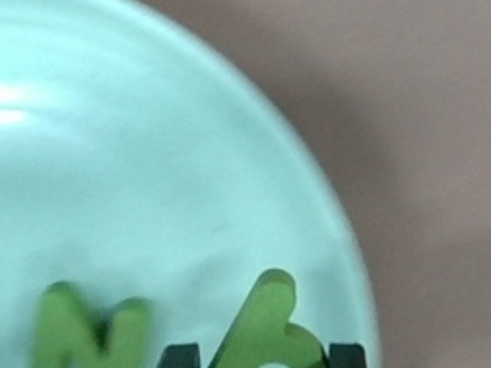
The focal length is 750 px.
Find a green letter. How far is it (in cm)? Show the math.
Location: (107, 353)
Edge pixels: (36, 336), (142, 358)
Span in the image = √((142 - 36)² + (358 - 336)²) = 108 px
Actual span ≈ 2.9 cm
Depth = focal length · actual span / span in the image = 750 · 2.9 / 108 = 20.1 cm
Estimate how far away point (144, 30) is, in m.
0.174
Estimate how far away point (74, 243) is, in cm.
20.4
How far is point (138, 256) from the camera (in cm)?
20.3
